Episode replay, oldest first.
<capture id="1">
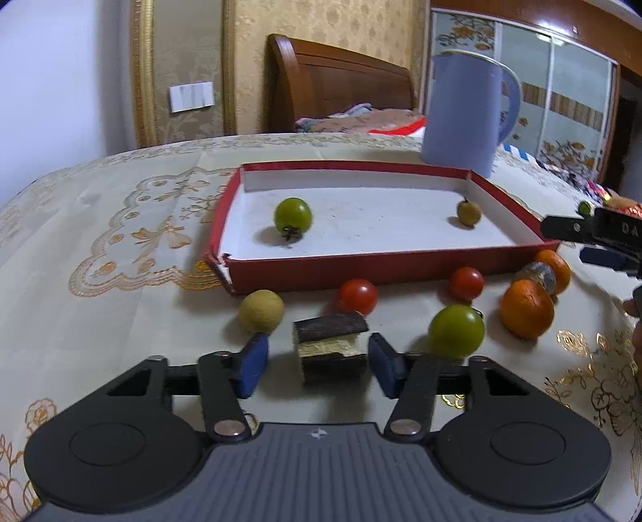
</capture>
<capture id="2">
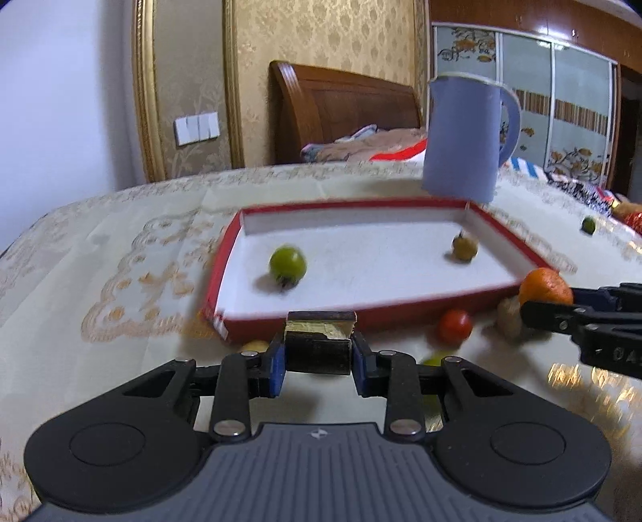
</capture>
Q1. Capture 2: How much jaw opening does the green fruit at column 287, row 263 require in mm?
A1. approx. 36 mm

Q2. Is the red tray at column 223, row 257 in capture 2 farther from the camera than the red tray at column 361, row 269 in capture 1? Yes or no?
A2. yes

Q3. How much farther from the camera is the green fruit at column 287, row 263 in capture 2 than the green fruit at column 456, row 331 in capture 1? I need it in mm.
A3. 112 mm

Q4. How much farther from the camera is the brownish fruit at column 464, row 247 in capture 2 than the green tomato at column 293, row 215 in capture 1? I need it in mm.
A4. 50 mm

